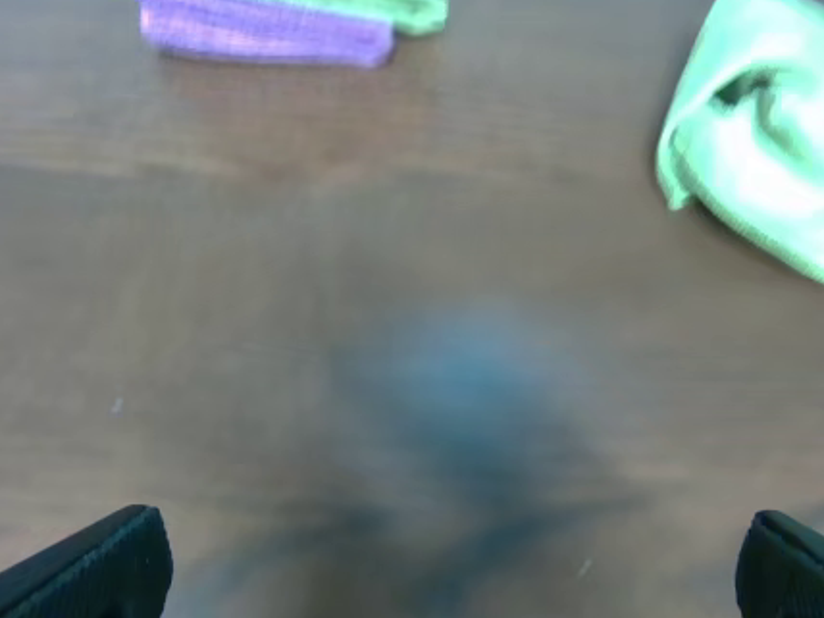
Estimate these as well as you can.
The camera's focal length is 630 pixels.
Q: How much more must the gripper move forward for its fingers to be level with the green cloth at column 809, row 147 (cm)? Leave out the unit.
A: 25.7
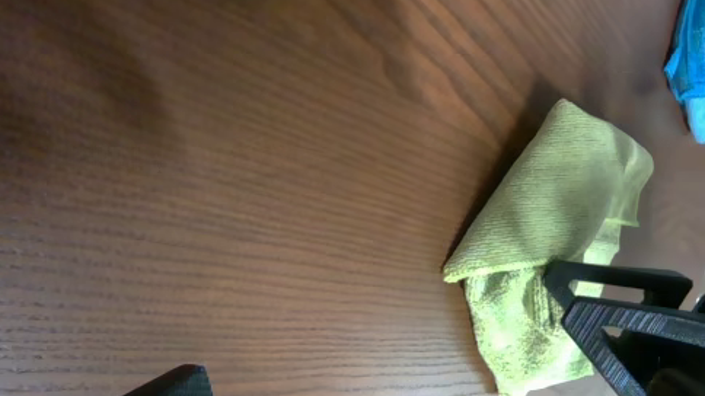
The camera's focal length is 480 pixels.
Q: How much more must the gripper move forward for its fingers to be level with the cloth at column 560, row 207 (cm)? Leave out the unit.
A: 18.6
